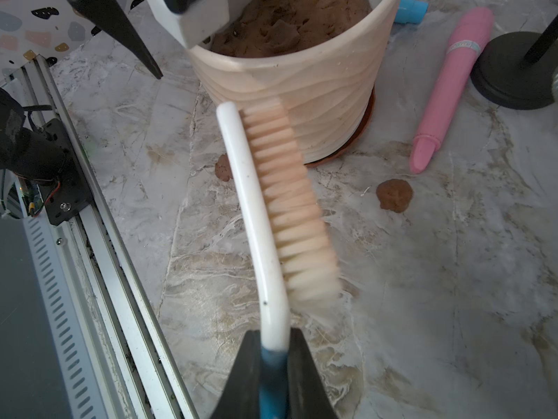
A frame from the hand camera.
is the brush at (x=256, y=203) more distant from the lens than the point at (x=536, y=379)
no
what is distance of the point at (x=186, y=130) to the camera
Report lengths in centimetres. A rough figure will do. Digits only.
38
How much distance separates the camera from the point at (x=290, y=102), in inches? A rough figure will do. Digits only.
8
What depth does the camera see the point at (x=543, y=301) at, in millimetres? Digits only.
246
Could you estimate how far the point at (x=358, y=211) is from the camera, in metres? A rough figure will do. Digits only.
0.30
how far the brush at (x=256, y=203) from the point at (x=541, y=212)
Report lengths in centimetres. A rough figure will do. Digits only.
36
